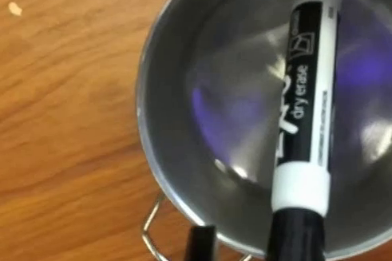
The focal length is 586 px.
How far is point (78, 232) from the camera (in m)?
0.258
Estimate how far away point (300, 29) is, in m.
0.207
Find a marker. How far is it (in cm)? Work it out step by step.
Pixel: (308, 85)
Opposite edges: (279, 140), (330, 144)
Size in the image = sqrt((330 - 279)**2 + (144 - 140)**2) = 51 px
True size ~ 1.7 cm
Depth = focal length * true size / size in the image = 586 * 1.7 / 51 = 19.5 cm
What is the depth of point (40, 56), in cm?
24.2
